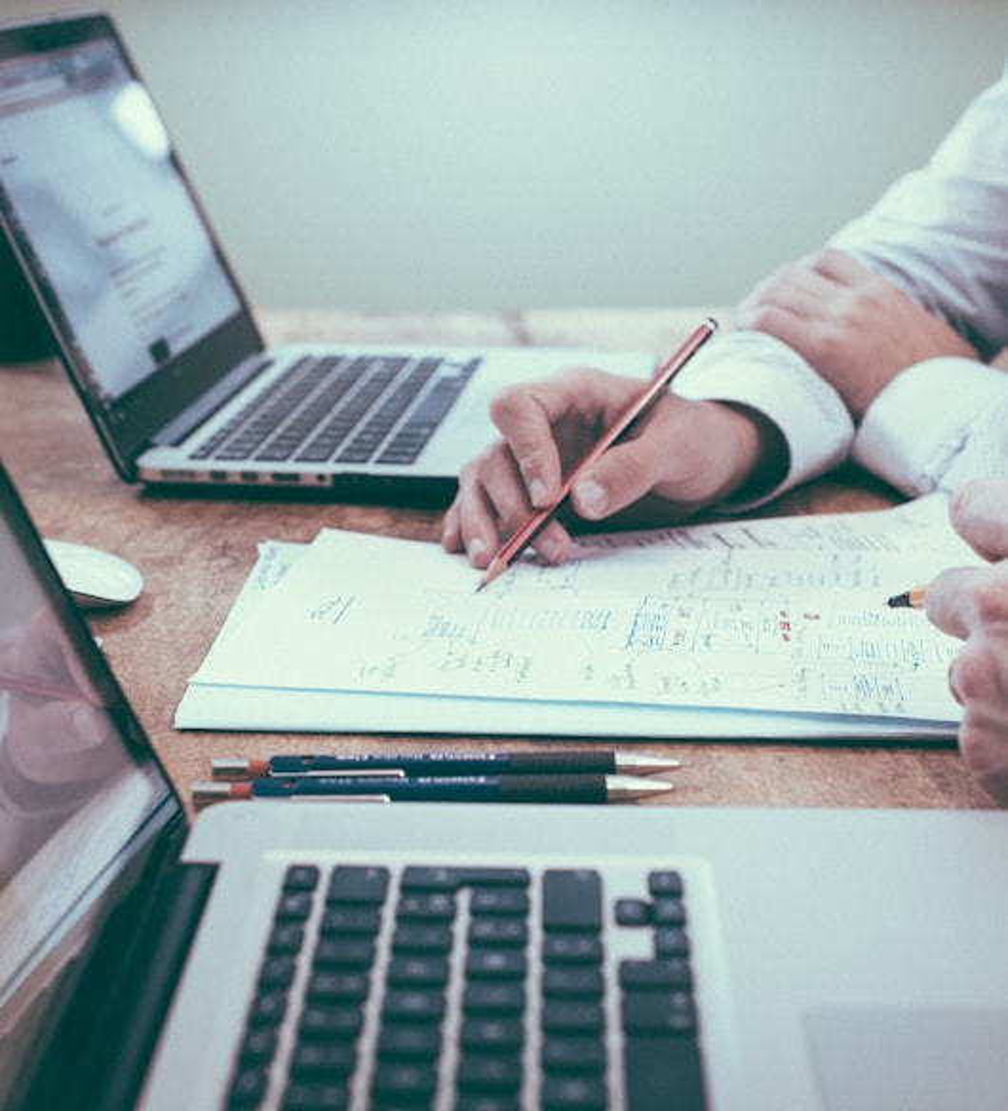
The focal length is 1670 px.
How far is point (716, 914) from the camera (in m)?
0.456
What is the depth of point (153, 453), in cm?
75.3
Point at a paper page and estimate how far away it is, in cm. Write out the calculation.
Pixel: (622, 621)
Edge pixels: (217, 643), (948, 638)
Span in the image = √((948 − 217)² + (643 − 638)²) = 731 px
Real span ≈ 26.3 cm
Distance from the camera = focal length × real span ÷ span in the image = 1670 × 26.3 ÷ 731 = 60.1 cm
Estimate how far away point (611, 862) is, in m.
0.464
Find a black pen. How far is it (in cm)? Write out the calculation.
Pixel: (440, 788)
Edge pixels: (193, 788), (668, 788)
Span in the image = 668 − 193 = 475 px
Real span ≈ 14.6 cm
Distance from the camera = focal length × real span ÷ span in the image = 1670 × 14.6 ÷ 475 = 51.3 cm
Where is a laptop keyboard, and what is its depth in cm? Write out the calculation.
Pixel: (474, 992)
Edge pixels: (253, 999), (691, 988)
Span in the image = √((691 − 253)² + (999 − 988)²) = 438 px
Real span ≈ 11.3 cm
Distance from the camera = focal length × real span ÷ span in the image = 1670 × 11.3 ÷ 438 = 43.1 cm
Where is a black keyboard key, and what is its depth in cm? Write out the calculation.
Pixel: (463, 877)
Edge pixels: (400, 881), (529, 876)
Span in the image = √((529 − 400)² + (881 − 876)²) = 129 px
Real span ≈ 3.5 cm
Distance from the camera = focal length × real span ÷ span in the image = 1670 × 3.5 ÷ 129 = 45.3 cm
